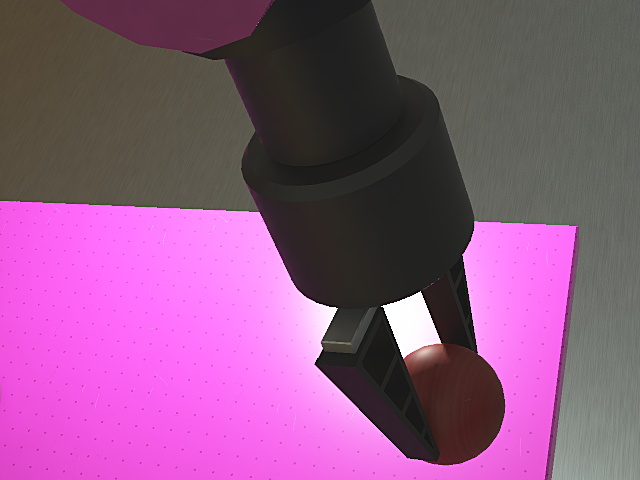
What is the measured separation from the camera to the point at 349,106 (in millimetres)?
373

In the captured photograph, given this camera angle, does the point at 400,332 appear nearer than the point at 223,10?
No

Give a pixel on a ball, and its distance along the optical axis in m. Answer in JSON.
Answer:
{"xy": [457, 399], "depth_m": 0.475}

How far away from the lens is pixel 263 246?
3.290ft

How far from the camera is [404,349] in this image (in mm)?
895

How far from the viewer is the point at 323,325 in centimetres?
92.9

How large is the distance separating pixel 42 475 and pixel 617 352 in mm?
994

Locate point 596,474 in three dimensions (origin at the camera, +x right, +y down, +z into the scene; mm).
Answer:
(388, 329, 1501)

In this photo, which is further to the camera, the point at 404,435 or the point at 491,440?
the point at 491,440

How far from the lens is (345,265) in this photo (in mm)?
400

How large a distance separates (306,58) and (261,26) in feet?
0.087

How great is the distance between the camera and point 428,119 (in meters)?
0.393

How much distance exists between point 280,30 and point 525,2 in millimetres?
1934

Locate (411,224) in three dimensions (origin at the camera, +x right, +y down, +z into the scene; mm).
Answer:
(34, -6, 393)

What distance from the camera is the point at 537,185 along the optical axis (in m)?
1.860

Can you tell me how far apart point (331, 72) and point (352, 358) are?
0.368ft

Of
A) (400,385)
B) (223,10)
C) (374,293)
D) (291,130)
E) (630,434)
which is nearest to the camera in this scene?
(223,10)

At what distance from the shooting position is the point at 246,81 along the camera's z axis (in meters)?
0.372
